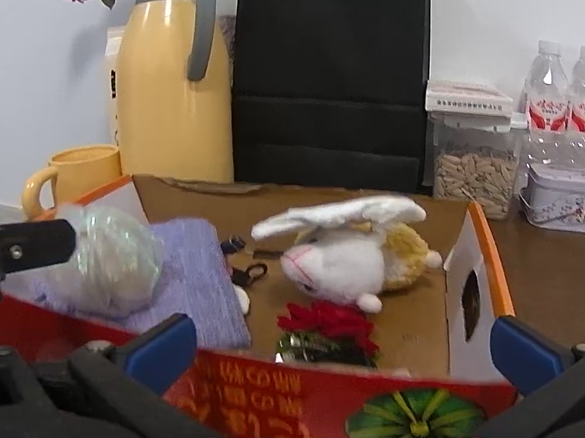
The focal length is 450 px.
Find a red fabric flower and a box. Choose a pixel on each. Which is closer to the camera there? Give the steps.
Red fabric flower: at (325, 318), depth ≈ 25.2 cm
Box: at (561, 199), depth ≈ 49.2 cm
Depths: 25.2 < 49.2
Closer to the camera: red fabric flower
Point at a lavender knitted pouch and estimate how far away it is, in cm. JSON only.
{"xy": [193, 284], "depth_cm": 27.1}
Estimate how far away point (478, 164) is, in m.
0.51
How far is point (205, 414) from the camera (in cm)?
19.1
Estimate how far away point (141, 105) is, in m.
0.45
